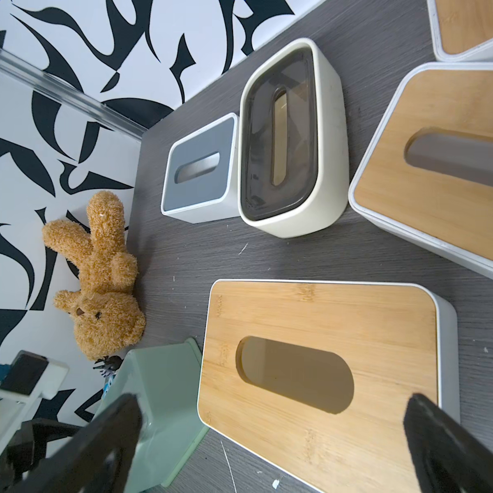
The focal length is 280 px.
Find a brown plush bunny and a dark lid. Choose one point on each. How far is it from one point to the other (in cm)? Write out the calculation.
Brown plush bunny: pixel (103, 309), depth ≈ 54.4 cm
Dark lid: pixel (278, 137), depth ≈ 31.3 cm
Difference in the image plane ≈ 41.2 cm
Depth difference = 54.4 − 31.3 = 23.1 cm
Distance = √(difference in the image plane² + depth difference²) = √(41.2² + 23.1²) = 47.2 cm
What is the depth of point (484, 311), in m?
0.22
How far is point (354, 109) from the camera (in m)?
0.33
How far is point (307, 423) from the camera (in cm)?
19.6
